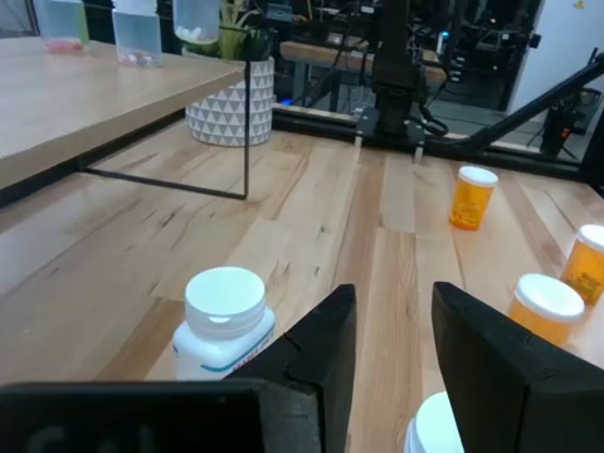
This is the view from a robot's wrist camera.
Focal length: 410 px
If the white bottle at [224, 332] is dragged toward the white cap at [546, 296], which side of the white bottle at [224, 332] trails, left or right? Left
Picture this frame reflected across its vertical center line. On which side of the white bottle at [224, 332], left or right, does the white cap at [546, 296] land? Left
